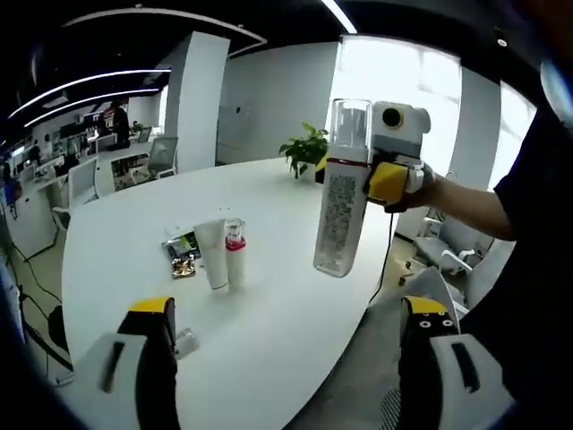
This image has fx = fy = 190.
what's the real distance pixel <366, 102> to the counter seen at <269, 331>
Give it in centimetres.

37.9

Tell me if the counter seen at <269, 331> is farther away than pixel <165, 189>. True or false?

False.

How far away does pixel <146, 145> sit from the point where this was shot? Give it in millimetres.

2111

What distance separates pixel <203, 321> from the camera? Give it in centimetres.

30.5

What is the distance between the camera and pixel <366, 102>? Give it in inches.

3.6

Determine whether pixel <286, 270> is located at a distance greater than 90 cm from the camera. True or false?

False.

